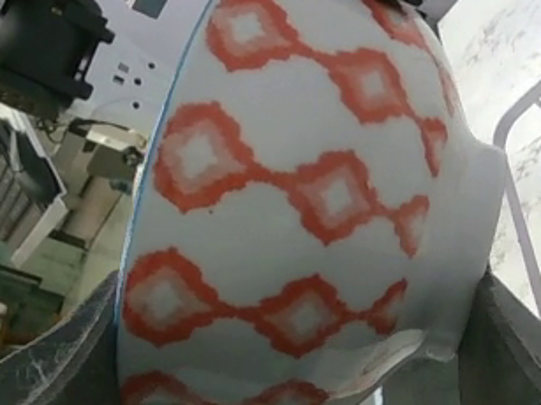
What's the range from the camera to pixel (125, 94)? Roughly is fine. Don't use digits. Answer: five hundred thirty millimetres
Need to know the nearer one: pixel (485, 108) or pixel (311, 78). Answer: pixel (311, 78)
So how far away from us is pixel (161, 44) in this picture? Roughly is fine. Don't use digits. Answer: eight hundred eighty-three millimetres
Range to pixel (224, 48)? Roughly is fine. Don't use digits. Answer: one hundred twelve millimetres
